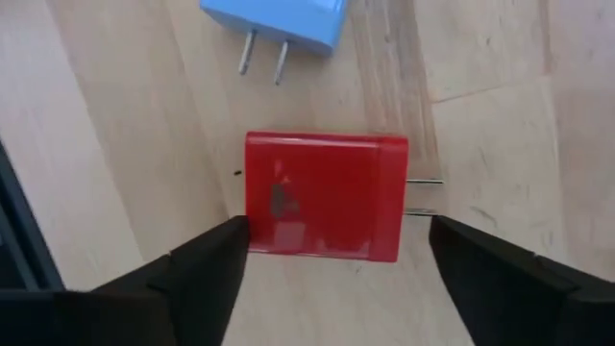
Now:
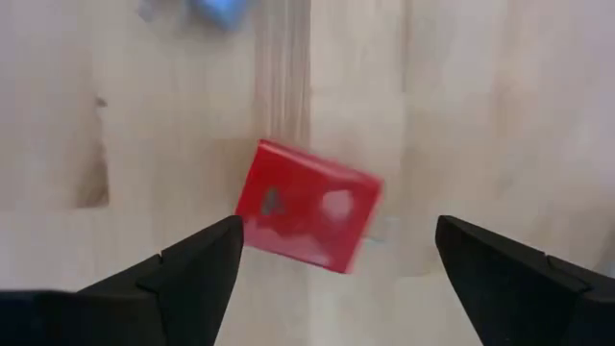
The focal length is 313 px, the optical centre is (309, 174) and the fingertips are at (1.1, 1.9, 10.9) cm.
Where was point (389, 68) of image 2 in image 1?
[525, 50]
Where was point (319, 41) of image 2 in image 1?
[431, 43]
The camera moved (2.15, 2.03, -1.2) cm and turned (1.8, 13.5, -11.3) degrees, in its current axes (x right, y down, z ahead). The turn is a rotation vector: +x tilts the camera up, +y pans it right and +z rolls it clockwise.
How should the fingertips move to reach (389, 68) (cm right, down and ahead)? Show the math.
In image 1: (525, 50)
Lens distortion: small
With the camera's turn undone = (525, 50) rotated by (-1.8, -13.5, 11.3) degrees = (444, 108)
Disparity in x = 444 - 389 = 55 px
Pixels from centre = 444 - 309 = 135 px
Depth = (focal length · move right - pixels from centre · move ahead) / disparity = (313 · 2.15 - 135 · (-1.2)) / 55 = (672.95 - (-162)) / 55 = 834.95 / 55 = 15.2 cm
Right of the camera = (x - centre x) · depth / focal length = (389 - 309) · 15.2 / 313 = 3.9 cm
Down from the camera = (y - centre y) · depth / focal length = (68 - 174) · 15.2 / 313 = -5.1 cm
From the fingertips = (right, down, depth) - fingertips = (3.9, -5.1, 15.2) - (1.1, 1.9, 10.9) = (2.8, -7.0, 4.3) cm
Between the fingers? no
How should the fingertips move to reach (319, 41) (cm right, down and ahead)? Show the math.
In image 1: (431, 43)
Lens distortion: small
With the camera's turn undone = (431, 43) rotated by (-1.8, -13.5, 11.3) degrees = (371, 80)
Disparity in x = 371 - 319 = 52 px
Pixels from centre = 371 - 309 = 62 px
Depth = (focal length · move right - pixels from centre · move ahead) / disparity = (313 · 2.15 - 62 · (-1.2)) / 52 = (672.95 - (-74.4)) / 52 = 747.35 / 52 = 14.4 cm
Right of the camera = (x - centre x) · depth / focal length = (319 - 309) · 14.4 / 313 = 0.5 cm
Down from the camera = (y - centre y) · depth / focal length = (41 - 174) · 14.4 / 313 = -6.1 cm
From the fingertips = (right, down, depth) - fingertips = (0.5, -6.1, 14.4) - (1.1, 1.9, 10.9) = (-0.6, -8.0, 3.5) cm
Between the fingers? no
